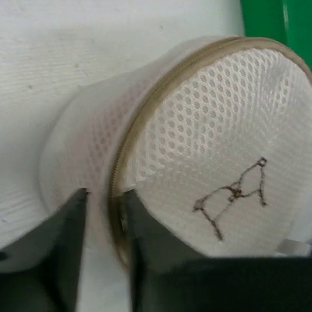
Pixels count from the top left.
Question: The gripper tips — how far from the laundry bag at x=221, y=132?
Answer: Something like 65 millimetres.

